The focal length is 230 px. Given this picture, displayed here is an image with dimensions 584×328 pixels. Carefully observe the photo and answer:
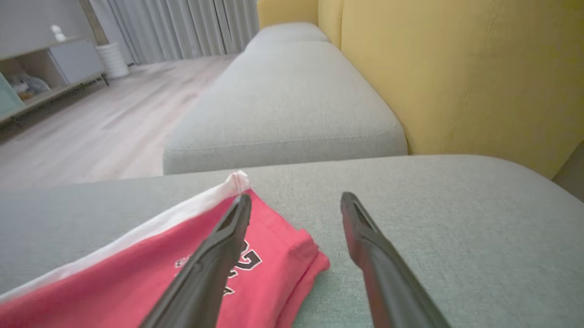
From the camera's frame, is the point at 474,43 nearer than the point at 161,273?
No

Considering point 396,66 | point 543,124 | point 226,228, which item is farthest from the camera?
point 396,66

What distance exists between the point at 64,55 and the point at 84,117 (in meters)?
0.769

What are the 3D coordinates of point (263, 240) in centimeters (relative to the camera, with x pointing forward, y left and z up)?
(20.4, 2.6, -5.3)

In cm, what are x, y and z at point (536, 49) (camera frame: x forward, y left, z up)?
(29.5, -34.8, 18.9)

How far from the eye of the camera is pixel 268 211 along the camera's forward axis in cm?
23.8

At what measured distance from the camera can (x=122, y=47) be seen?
2958mm

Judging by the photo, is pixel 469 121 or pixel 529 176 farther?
pixel 469 121

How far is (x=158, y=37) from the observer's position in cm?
296.5

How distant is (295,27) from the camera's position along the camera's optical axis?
6.081ft

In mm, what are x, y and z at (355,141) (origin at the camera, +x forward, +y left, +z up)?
(460, -129, 83)

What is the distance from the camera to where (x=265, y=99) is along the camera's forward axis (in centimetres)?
55.8

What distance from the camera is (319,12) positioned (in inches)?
78.68

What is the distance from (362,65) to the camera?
830 millimetres

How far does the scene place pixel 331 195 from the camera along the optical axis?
0.882 ft

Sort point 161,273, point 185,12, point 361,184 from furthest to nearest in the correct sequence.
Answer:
1. point 185,12
2. point 361,184
3. point 161,273

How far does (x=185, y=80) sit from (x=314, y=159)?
2259mm

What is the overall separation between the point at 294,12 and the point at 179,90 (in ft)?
4.340

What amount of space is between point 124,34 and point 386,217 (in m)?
4.139

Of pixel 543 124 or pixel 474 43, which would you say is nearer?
pixel 474 43

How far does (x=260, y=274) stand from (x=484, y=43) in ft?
1.430

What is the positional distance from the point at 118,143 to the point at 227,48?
7.972 ft

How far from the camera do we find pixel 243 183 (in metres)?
0.247
